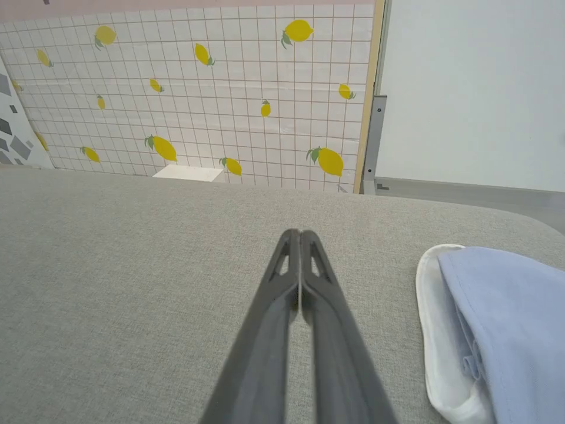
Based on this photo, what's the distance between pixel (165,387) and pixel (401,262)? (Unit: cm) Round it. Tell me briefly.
Best guess: 23 centimetres.
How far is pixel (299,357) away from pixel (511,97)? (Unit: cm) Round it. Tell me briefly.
About 95 centimetres, straight-line.
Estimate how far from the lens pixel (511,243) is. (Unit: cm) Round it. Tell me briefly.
Depth: 33 centimetres.
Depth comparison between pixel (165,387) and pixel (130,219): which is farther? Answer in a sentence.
It would be pixel (130,219).
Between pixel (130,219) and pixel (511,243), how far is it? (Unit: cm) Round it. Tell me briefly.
Around 45 centimetres, point to point.
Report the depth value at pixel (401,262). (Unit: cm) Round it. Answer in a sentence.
It's 29 centimetres away.
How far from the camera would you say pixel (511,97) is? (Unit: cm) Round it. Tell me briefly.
Estimated at 78 centimetres.
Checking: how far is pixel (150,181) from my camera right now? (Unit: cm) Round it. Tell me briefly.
Close to 45 centimetres.
